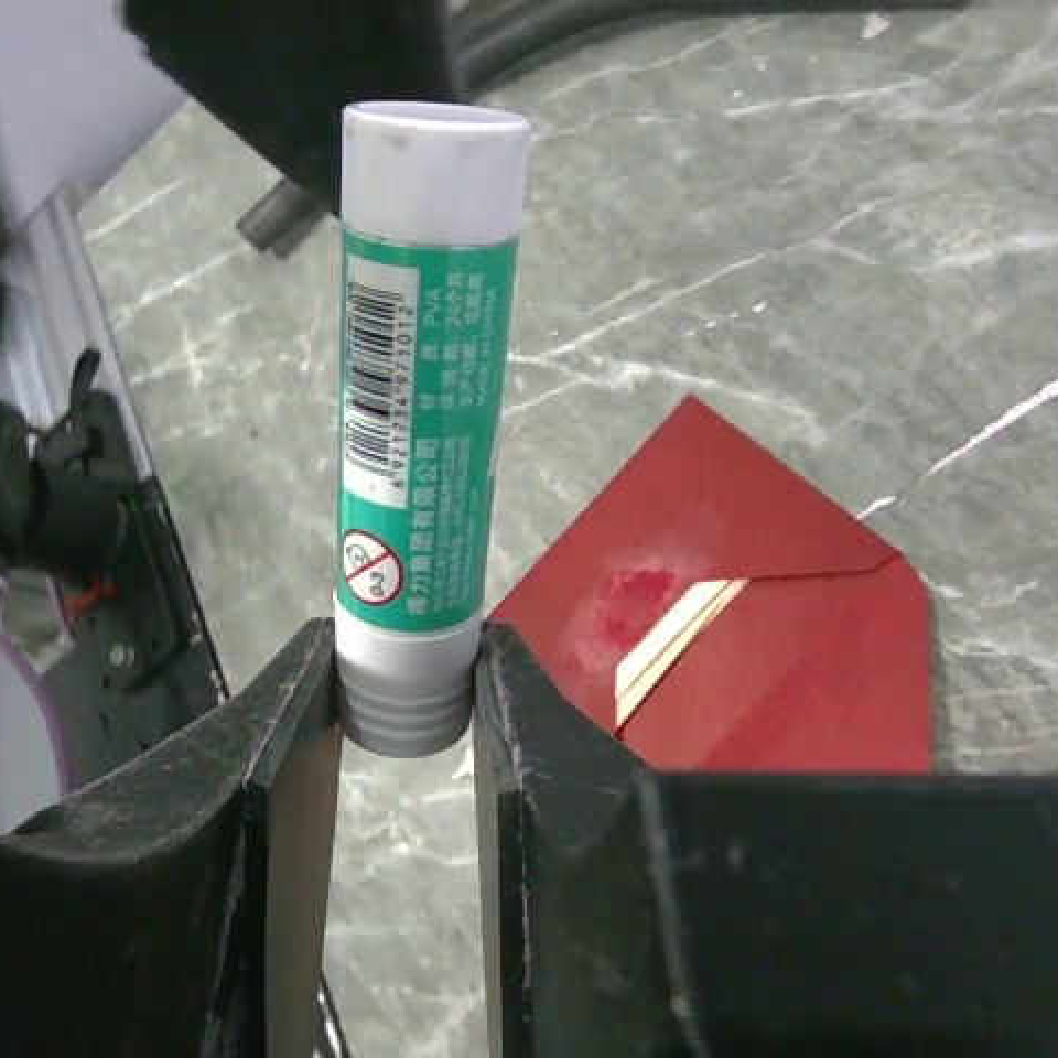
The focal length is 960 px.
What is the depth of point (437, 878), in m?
0.418
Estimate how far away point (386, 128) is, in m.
0.092
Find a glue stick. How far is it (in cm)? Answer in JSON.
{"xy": [437, 155], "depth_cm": 9.2}
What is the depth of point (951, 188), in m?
0.381
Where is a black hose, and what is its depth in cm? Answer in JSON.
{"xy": [514, 45], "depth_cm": 49.5}
